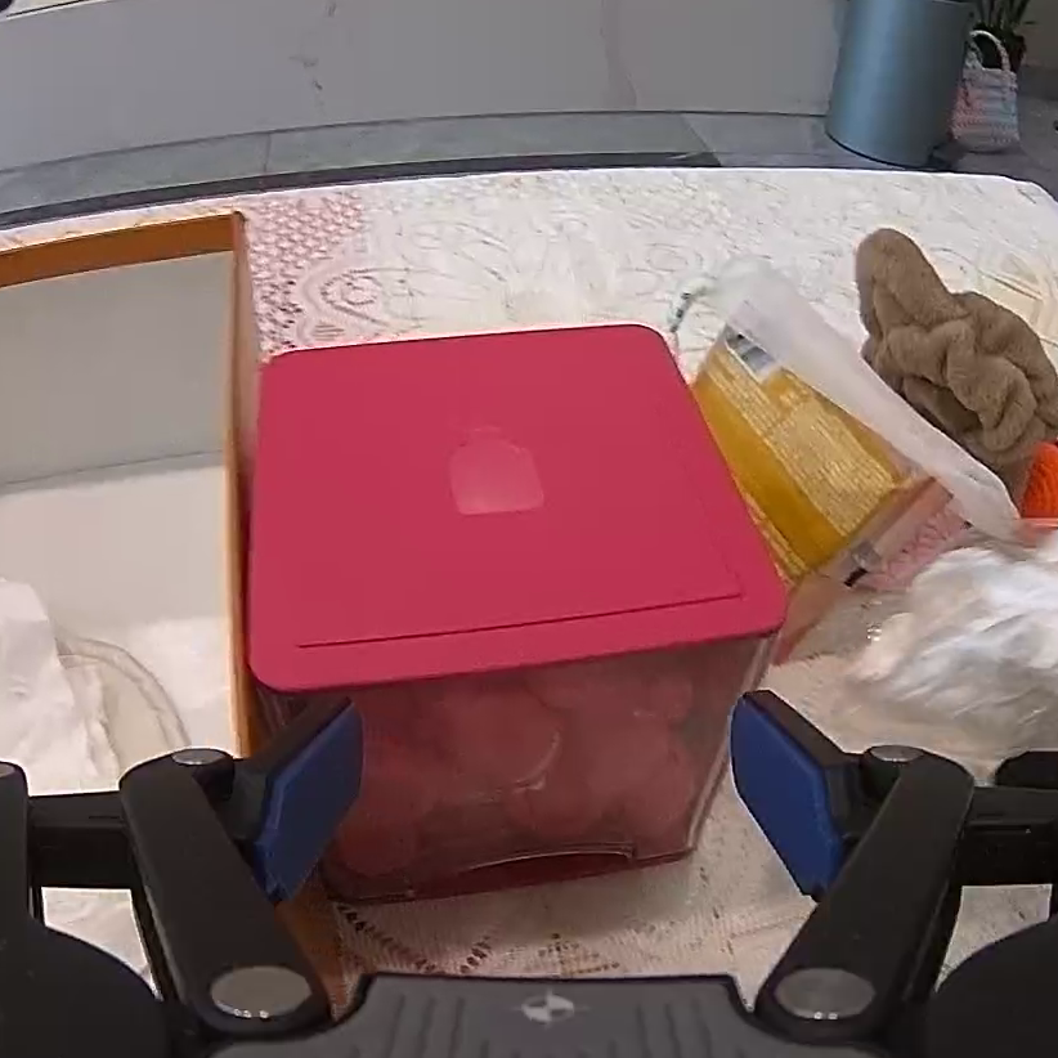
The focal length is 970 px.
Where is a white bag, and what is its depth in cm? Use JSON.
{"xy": [989, 92], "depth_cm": 170.2}
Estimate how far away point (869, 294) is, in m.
0.388
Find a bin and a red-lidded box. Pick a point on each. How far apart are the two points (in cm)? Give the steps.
Bin: pixel (910, 4), depth ≈ 148.2 cm
Red-lidded box: pixel (502, 538), depth ≈ 22.0 cm
Offset in the image plane ≈ 108.3 cm
Depth offset = 148.2 − 22.0 = 126.2 cm
Distance = √(offset in the image plane² + depth offset²) = √(108.3² + 126.2²) = 166.3 cm
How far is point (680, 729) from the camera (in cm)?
23.6
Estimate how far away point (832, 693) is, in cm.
34.0
